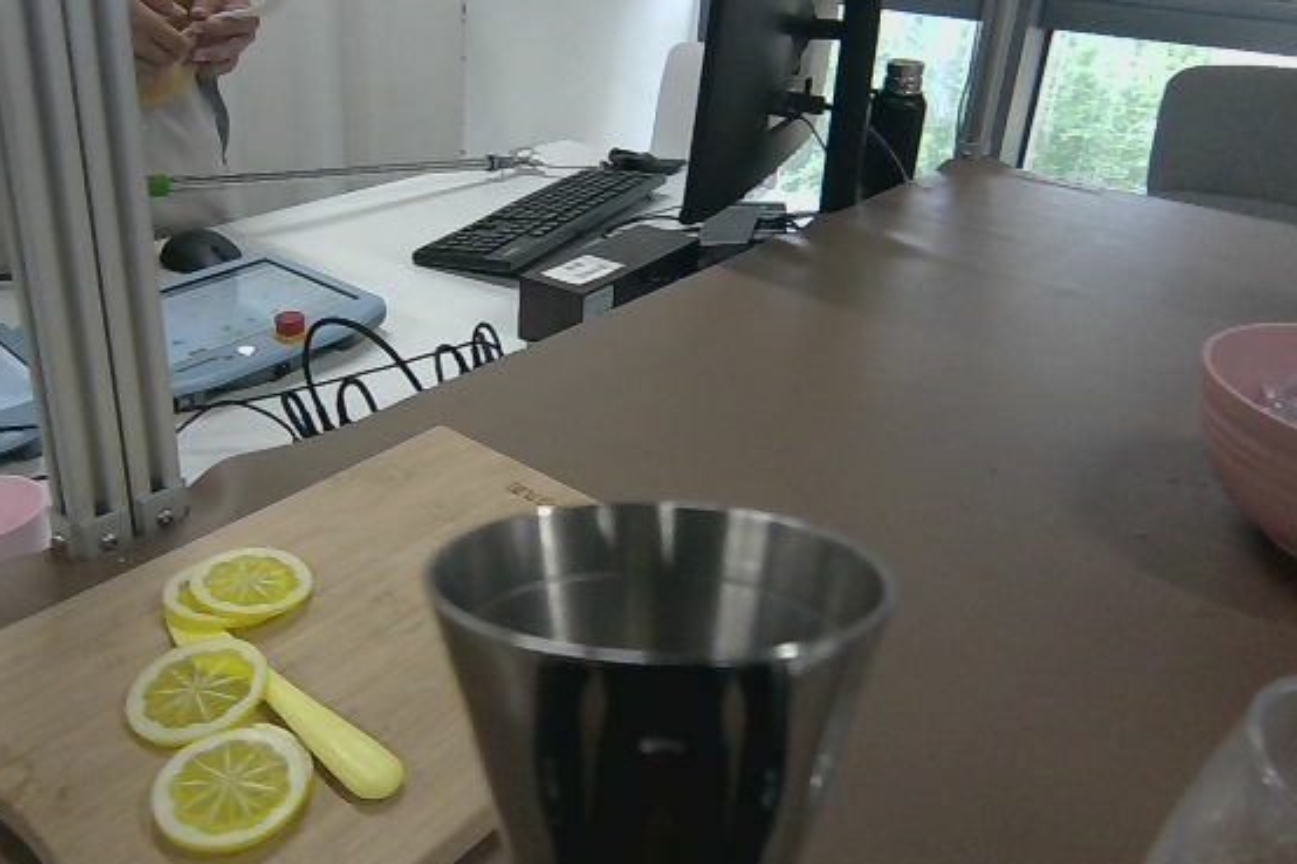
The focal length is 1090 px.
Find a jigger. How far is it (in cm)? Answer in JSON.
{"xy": [659, 659], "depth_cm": 16.8}
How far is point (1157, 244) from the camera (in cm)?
113.0
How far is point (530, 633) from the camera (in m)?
0.228
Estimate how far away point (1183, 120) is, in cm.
219.1
